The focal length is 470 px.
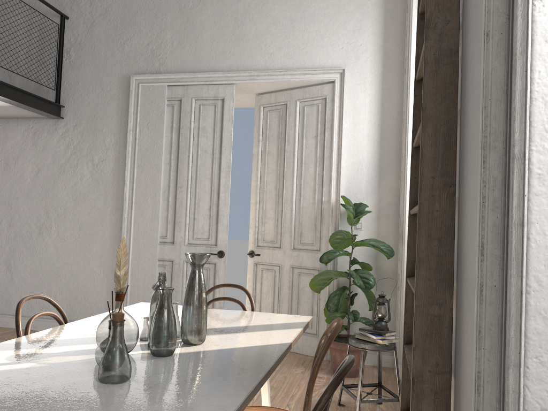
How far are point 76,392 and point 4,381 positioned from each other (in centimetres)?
26

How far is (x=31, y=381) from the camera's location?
1.46 m

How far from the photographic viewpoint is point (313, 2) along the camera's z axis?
16.2 feet

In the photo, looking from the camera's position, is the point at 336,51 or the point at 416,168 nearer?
the point at 416,168

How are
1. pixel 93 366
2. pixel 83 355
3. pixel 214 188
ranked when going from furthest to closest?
pixel 214 188 → pixel 83 355 → pixel 93 366

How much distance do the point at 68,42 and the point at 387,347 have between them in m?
4.88

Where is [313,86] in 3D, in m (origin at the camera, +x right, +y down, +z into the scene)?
(0.42, -1.29, 5.00)

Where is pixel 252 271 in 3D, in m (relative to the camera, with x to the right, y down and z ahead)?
(-0.24, 0.69, 5.33)

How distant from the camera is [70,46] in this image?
18.2 feet

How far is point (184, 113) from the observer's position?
5.21m

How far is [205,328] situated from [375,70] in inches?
141

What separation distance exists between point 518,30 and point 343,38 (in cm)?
437

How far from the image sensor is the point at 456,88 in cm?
135

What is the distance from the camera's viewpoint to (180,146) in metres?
5.19

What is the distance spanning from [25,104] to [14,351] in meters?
3.87

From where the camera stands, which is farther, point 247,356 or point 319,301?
point 319,301

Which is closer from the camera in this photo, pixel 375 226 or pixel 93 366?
pixel 93 366

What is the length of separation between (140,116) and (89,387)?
168 inches

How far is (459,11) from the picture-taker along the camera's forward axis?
53.9 inches

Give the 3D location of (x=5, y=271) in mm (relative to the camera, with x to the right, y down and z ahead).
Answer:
(-3169, 731, 5592)

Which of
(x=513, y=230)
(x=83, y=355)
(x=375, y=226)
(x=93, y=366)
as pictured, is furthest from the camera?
(x=375, y=226)

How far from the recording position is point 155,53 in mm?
5297

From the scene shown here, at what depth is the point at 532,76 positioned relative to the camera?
0.71m
